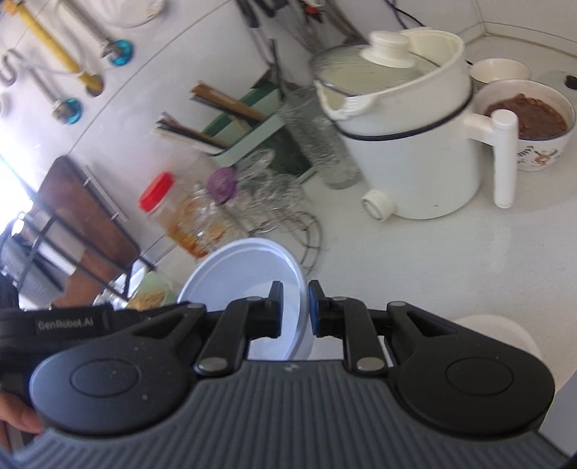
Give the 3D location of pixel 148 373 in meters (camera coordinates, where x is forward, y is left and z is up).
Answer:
(0.047, 0.033, -0.034)

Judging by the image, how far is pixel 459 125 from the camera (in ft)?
0.647

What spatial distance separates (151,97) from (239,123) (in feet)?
0.623

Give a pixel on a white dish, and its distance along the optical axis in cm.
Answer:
[504, 334], 14.5 cm

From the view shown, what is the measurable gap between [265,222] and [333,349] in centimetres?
22.1

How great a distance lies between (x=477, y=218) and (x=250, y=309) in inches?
11.17

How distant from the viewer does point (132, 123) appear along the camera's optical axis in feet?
1.416

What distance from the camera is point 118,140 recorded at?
438 mm

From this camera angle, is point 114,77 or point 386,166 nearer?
point 386,166

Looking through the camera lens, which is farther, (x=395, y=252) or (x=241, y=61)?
(x=241, y=61)

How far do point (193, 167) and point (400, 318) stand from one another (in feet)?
1.463

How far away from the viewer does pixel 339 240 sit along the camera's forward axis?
14.04 inches

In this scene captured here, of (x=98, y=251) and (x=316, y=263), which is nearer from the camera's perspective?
(x=316, y=263)

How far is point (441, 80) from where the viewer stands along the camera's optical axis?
172 mm

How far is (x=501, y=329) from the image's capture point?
0.147 meters

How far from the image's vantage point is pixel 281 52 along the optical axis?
0.406 metres

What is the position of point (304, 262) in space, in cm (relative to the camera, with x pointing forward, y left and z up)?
(36.2, -1.7, -5.6)

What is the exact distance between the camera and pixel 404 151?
0.225m

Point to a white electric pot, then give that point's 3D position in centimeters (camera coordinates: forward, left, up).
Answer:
(414, 144), at (21.6, -11.0, 6.9)
